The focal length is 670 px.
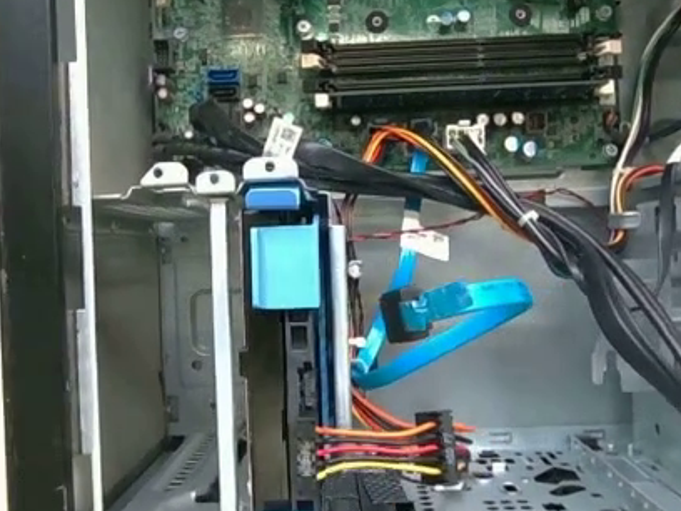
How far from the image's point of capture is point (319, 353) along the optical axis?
22.0 cm

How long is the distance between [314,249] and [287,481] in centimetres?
7.6

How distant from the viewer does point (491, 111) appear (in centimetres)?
34.4

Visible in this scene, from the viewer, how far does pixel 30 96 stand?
19.4 cm

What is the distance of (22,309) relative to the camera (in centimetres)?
19.4

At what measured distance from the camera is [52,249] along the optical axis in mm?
194

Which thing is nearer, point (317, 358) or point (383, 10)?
point (317, 358)

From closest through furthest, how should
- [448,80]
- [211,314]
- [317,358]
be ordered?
[317,358] < [448,80] < [211,314]

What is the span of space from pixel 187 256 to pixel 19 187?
0.566 ft

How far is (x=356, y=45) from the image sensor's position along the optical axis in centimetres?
34.1

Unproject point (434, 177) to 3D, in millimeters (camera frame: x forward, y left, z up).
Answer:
(304, -43, 35)

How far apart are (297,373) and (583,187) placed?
0.21 m

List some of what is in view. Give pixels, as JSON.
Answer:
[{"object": "blue data cable", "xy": [453, 326]}]

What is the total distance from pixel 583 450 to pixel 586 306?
0.252ft

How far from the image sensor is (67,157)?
19.9cm

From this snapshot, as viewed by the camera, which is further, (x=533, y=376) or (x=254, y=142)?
(x=533, y=376)

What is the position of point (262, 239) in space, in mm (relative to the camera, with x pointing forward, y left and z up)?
(210, 25, 5)

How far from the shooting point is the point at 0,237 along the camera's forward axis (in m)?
0.19
